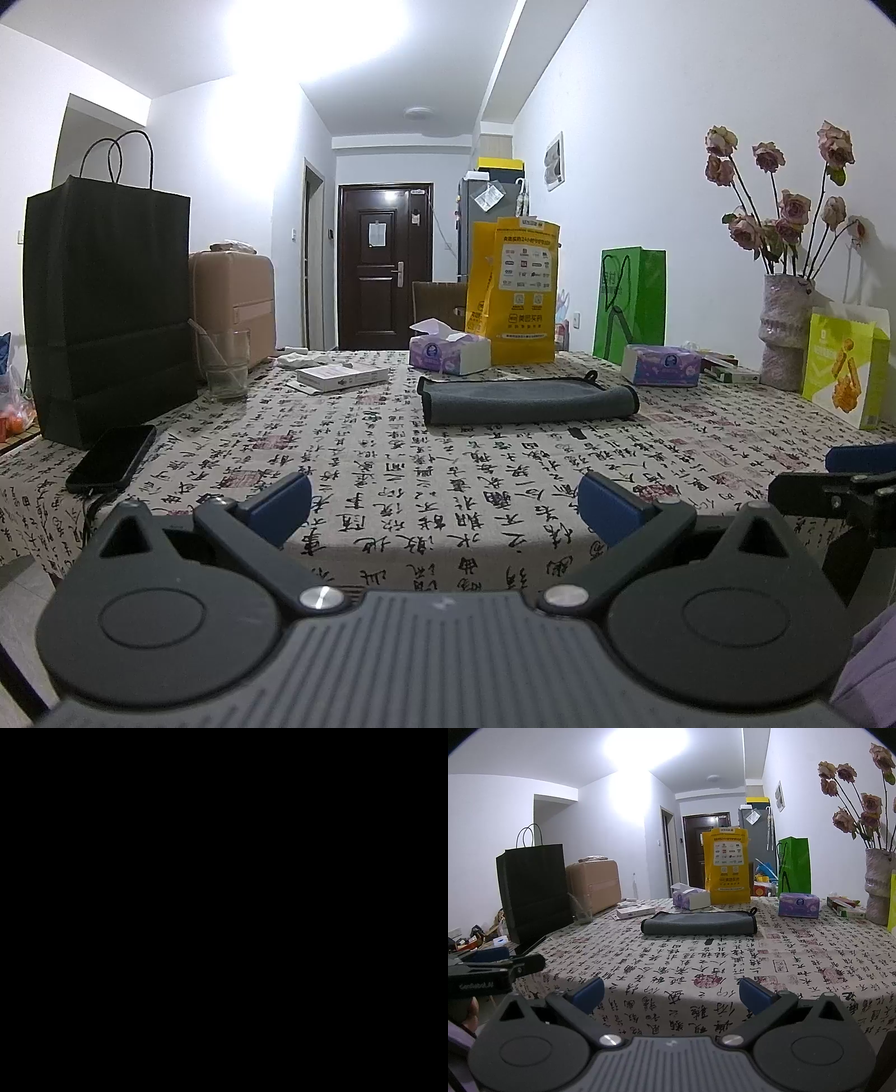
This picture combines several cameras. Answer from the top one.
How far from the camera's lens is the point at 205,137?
8.240ft

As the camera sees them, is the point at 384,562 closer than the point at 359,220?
Yes

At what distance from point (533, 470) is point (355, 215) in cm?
496.3

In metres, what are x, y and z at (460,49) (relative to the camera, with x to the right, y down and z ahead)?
(0.104, -2.408, 2.419)

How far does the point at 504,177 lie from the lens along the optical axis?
3.25m

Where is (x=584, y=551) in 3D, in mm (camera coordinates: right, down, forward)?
(99, 127, 267)

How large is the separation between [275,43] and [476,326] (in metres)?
2.86

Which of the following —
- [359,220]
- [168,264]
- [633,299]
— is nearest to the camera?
[168,264]

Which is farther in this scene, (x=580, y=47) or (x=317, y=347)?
(x=317, y=347)

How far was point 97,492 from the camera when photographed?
26.9cm

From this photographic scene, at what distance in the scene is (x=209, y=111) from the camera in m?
2.47

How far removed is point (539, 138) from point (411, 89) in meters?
1.36

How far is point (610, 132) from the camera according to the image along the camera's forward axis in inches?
63.27

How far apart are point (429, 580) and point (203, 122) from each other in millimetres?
3639

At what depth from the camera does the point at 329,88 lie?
3.00 m

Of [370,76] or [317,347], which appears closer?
[370,76]

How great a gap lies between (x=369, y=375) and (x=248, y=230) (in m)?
2.63

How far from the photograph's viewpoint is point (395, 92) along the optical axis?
3194mm

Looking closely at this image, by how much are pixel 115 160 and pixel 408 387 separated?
3.75 meters

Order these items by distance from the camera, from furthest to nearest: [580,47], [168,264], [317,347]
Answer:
[317,347] > [580,47] > [168,264]

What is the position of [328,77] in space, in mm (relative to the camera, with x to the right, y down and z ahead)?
(-996, -2508, 2795)

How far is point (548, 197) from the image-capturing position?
2674 mm

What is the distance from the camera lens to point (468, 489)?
342mm
